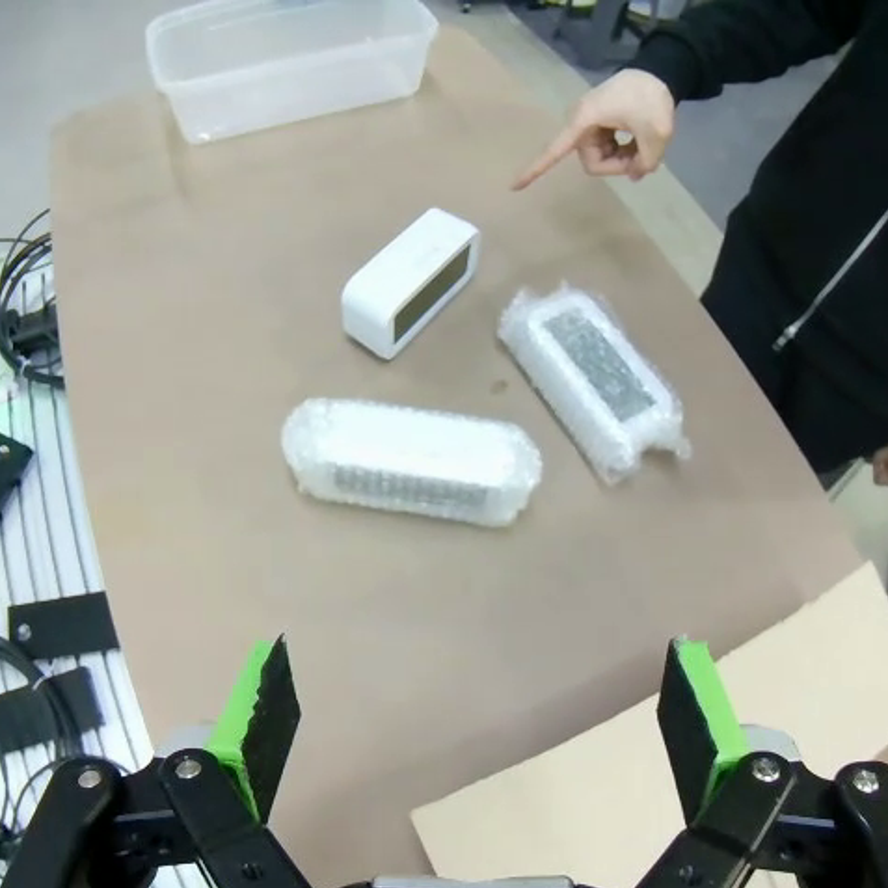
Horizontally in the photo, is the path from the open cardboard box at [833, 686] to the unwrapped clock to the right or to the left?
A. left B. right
A
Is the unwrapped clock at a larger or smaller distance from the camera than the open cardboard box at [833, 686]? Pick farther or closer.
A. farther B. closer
A
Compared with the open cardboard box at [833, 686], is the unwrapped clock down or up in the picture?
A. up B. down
A
